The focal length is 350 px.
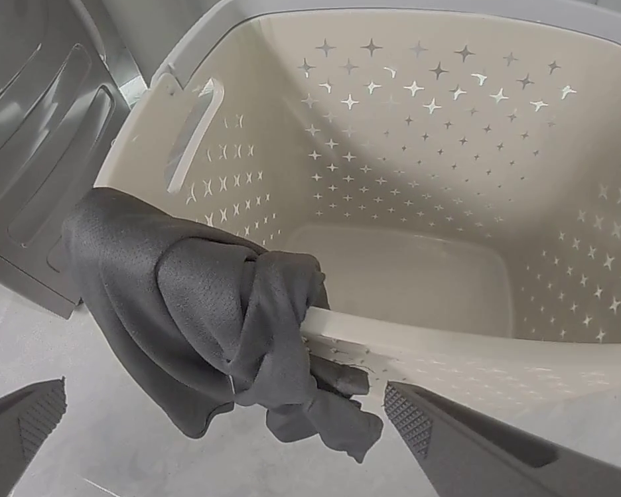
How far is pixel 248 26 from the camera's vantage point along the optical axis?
25.3 cm

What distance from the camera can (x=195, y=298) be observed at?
0.12m

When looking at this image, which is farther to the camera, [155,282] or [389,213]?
[389,213]

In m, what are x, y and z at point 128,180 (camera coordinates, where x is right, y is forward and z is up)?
(-0.098, 0.167, 0.037)

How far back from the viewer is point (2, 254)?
1.031 feet

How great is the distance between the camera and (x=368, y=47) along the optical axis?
272mm

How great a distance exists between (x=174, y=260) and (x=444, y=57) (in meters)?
0.28

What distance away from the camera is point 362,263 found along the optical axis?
0.48 metres

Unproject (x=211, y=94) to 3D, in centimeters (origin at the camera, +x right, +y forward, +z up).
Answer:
(-7.3, 24.5, 12.1)

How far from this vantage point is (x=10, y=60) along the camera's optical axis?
27.2 centimetres

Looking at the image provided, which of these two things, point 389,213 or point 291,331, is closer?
point 291,331

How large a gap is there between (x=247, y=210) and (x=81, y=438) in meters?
0.41

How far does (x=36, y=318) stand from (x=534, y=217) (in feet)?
2.50

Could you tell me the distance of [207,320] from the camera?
0.13 meters

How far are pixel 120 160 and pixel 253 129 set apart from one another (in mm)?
172

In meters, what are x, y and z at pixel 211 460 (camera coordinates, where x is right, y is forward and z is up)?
(-0.110, 0.390, -0.272)

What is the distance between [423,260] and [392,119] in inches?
8.47

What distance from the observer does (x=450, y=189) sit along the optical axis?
0.41 m

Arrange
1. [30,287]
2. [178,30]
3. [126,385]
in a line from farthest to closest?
1. [178,30]
2. [126,385]
3. [30,287]

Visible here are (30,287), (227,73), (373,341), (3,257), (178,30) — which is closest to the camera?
(373,341)

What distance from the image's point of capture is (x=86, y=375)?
437 mm

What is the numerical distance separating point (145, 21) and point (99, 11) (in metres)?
0.09

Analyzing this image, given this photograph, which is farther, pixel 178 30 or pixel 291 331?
pixel 178 30
